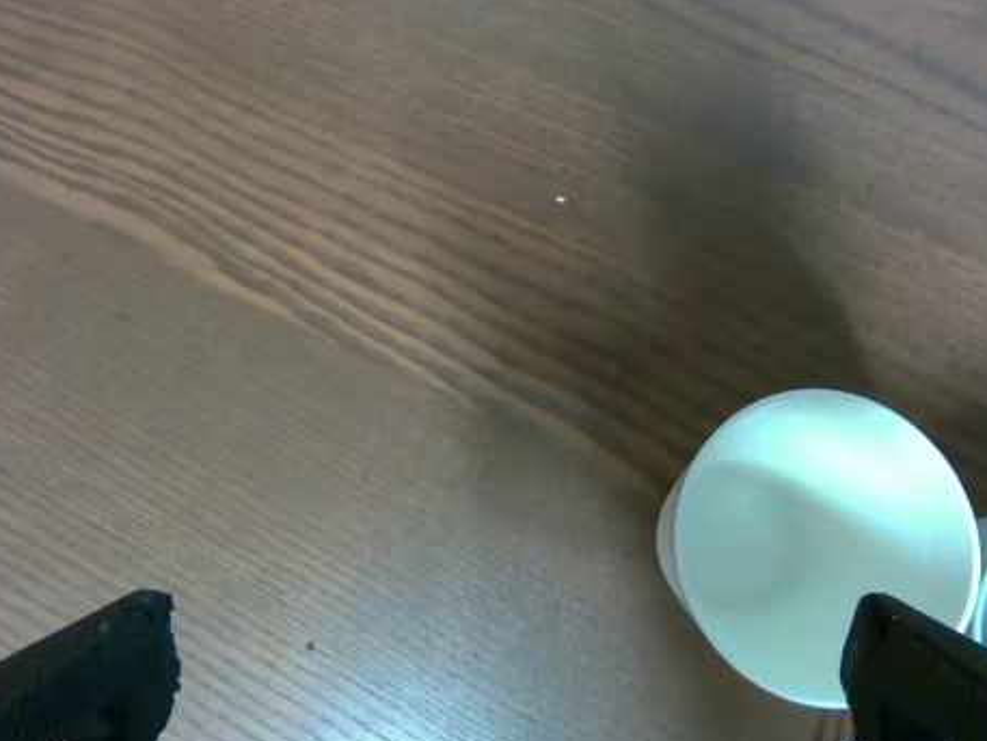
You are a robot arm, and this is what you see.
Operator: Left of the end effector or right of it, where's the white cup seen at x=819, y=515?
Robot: right
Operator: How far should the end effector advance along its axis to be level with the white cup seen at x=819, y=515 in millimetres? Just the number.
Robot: 130
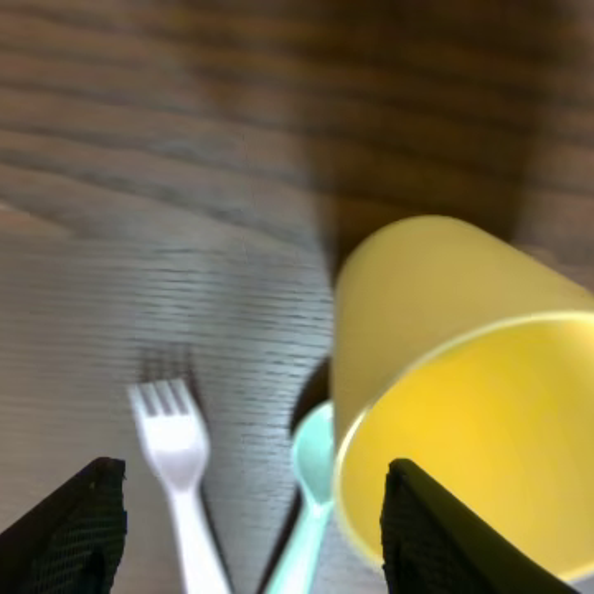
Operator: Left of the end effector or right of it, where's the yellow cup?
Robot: right
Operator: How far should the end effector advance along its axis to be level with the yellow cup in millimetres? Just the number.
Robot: 60
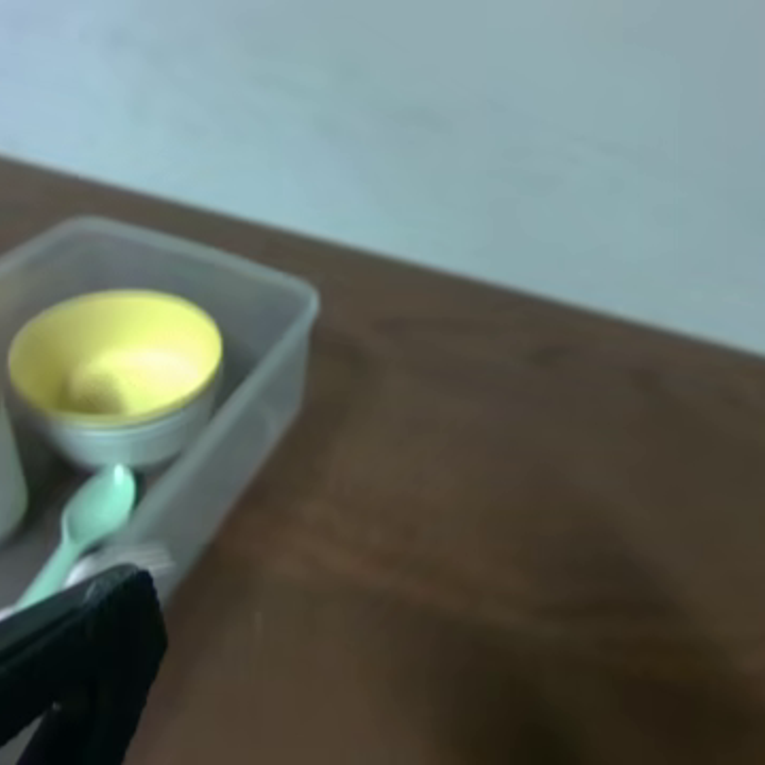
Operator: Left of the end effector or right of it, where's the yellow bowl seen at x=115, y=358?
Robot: left
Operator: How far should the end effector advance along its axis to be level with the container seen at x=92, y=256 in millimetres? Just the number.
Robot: 365
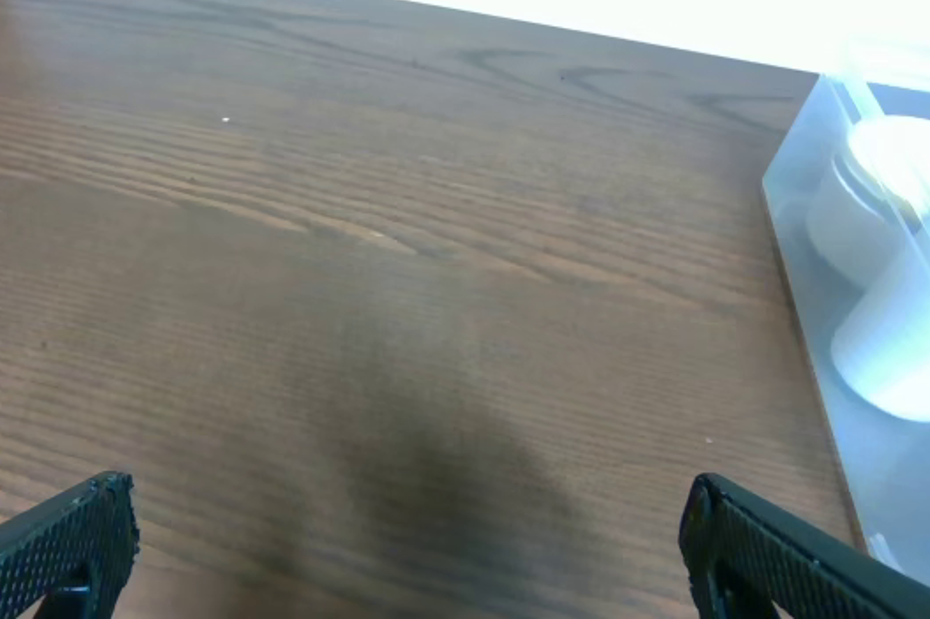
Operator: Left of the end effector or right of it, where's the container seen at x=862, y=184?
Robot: right
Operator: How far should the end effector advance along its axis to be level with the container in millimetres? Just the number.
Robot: 195
